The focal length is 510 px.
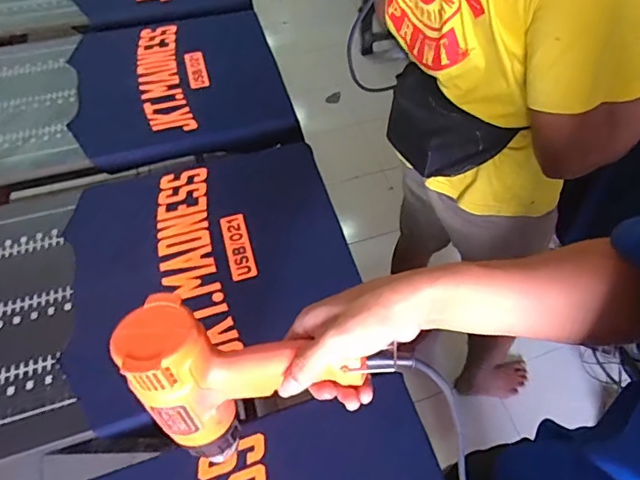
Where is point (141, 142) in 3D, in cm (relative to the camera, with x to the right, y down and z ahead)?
(-30.7, -17.6, 97.2)

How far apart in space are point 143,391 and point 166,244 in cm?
41.8

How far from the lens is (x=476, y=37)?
25.55 inches

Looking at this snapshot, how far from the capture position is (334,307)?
395 mm

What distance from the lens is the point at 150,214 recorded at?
845 mm

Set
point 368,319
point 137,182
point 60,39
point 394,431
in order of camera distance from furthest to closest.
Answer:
point 60,39 → point 137,182 → point 394,431 → point 368,319

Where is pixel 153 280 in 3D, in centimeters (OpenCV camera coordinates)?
(-22.6, 5.6, 76.9)

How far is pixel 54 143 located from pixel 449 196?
702 mm

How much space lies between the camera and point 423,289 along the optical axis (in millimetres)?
385

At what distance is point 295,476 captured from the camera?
572mm

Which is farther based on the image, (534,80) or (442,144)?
(442,144)

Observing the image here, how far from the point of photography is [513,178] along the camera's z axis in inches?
31.20

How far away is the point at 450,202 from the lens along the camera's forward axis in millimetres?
902

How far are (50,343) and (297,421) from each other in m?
0.344

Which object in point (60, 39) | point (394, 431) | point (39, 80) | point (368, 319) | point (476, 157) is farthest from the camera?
point (60, 39)

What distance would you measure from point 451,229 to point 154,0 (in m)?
0.940

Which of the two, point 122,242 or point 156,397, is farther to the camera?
point 122,242

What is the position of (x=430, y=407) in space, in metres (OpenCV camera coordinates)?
(0.332, 0.485, 1.453)

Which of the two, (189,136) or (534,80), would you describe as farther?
(189,136)

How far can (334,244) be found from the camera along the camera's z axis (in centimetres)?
76.7

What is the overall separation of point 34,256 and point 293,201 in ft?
1.233

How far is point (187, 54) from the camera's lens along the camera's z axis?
1.142 metres

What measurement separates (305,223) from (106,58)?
0.646m
